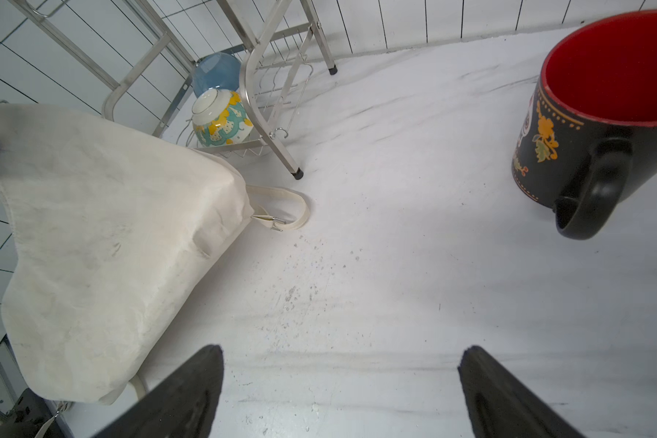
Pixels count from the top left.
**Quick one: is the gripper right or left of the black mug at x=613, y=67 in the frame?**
left

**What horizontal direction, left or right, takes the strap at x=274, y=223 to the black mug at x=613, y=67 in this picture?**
right

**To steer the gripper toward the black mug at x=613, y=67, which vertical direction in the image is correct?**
up

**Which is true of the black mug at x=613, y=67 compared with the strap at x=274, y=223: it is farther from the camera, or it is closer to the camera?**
closer

